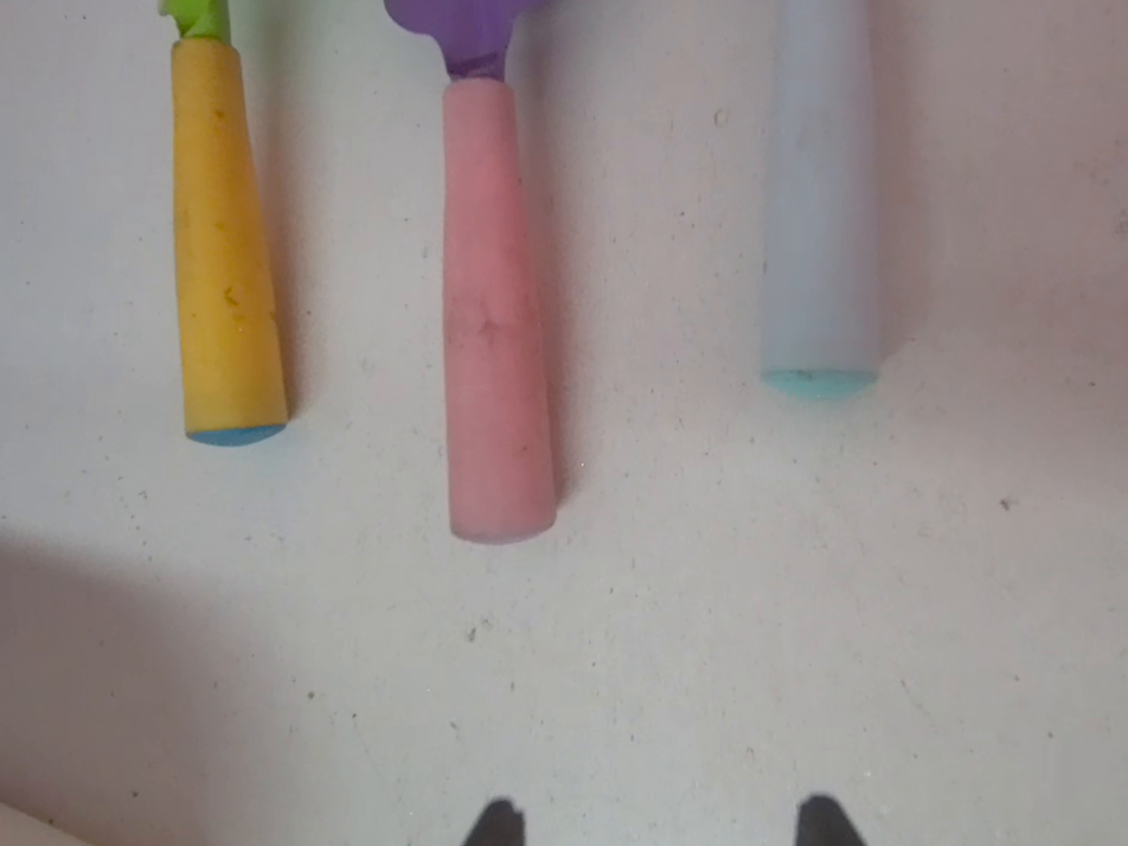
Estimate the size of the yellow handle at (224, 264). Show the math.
Physical span ≈ 10.2 cm
Endpoints: (207, 38), (238, 444)
Span in pixels = sqrt((238 - 207)^2 + (444 - 38)^2) = 407 px
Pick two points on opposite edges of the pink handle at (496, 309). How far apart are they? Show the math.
Physical span ≈ 2.1 cm
Endpoints: (445, 312), (537, 307)
Span in pixels = sqrt((537 - 445)^2 + (312 - 307)^2) = 92 px
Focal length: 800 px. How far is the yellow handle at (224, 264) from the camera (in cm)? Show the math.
Depth = focal length * physical span / span in pixels = 800 * 10.2 / 407 = 20.0 cm
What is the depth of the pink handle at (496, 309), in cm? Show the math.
Depth = focal length * physical span / span in pixels = 800 * 2.1 / 92 = 18.3 cm
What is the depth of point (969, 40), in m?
0.180
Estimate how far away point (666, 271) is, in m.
0.199
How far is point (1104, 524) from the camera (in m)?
0.164
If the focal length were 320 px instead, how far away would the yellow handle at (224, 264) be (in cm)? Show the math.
Depth = focal length * physical span / span in pixels = 320 * 10.2 / 407 = 8.0 cm
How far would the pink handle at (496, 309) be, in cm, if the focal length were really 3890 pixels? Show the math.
Depth = focal length * physical span / span in pixels = 3890 * 2.1 / 92 = 88.8 cm
